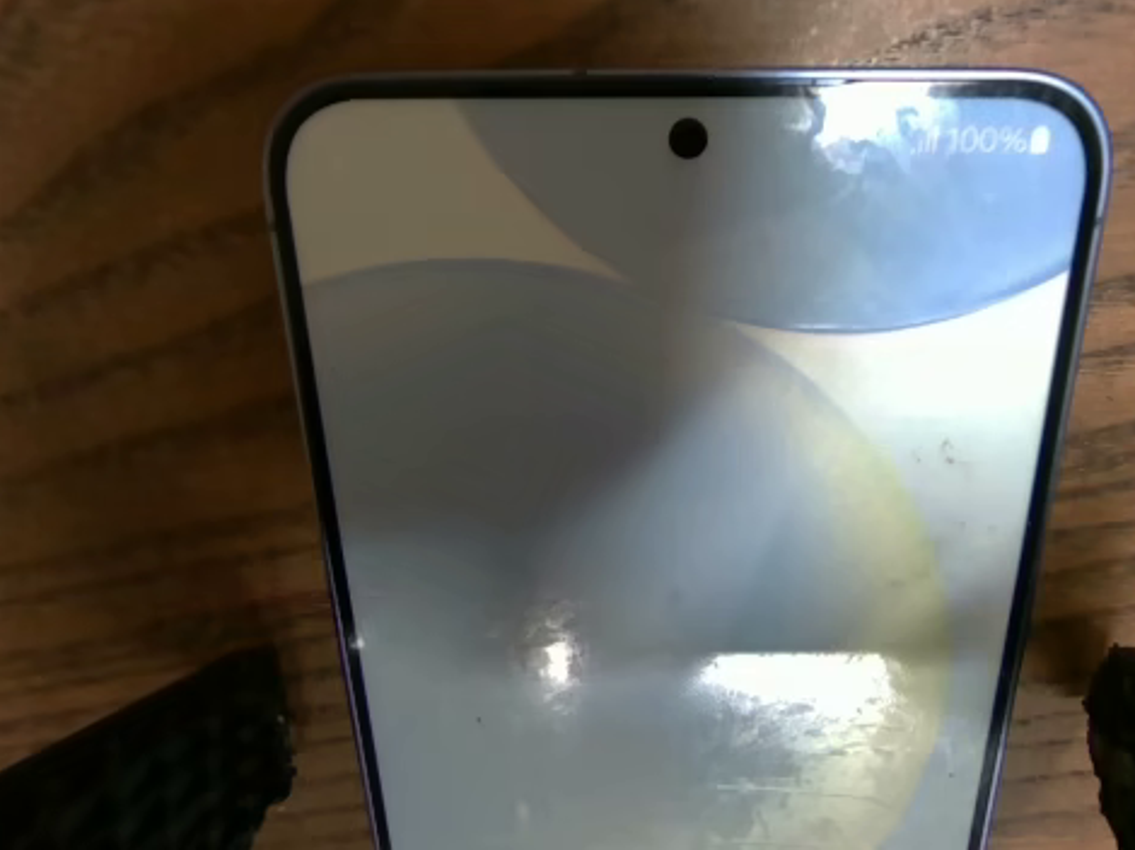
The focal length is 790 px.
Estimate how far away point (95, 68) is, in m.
0.073
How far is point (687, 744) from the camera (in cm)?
9.2
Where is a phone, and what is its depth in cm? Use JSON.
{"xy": [684, 298], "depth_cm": 7.4}
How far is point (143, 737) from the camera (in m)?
0.076
